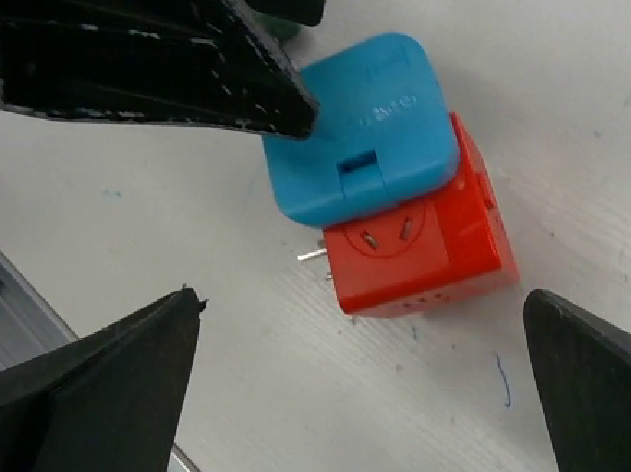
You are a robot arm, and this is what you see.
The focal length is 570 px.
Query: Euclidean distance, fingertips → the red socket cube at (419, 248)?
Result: The red socket cube at (419, 248) is 1.9 inches away.
